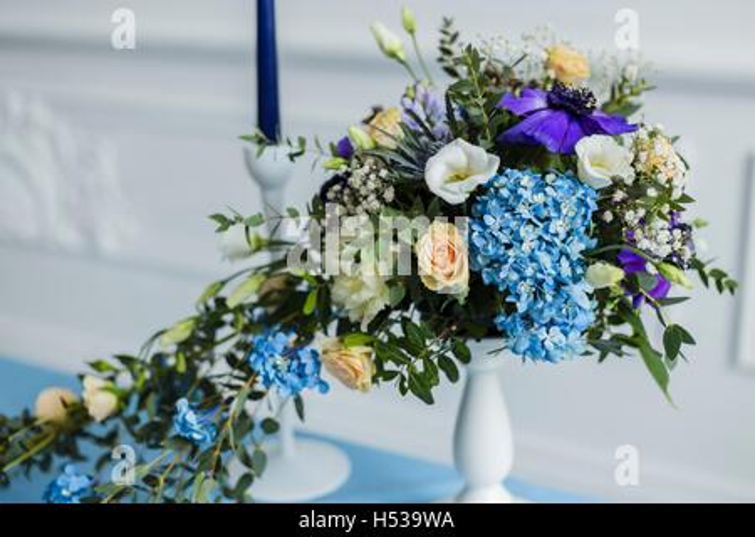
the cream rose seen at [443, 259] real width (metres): 0.032
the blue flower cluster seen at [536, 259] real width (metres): 0.081
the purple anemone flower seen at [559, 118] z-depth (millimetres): 1015
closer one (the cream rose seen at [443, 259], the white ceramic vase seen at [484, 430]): cream rose
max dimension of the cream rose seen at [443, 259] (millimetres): 48
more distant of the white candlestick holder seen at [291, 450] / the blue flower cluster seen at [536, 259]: white candlestick holder
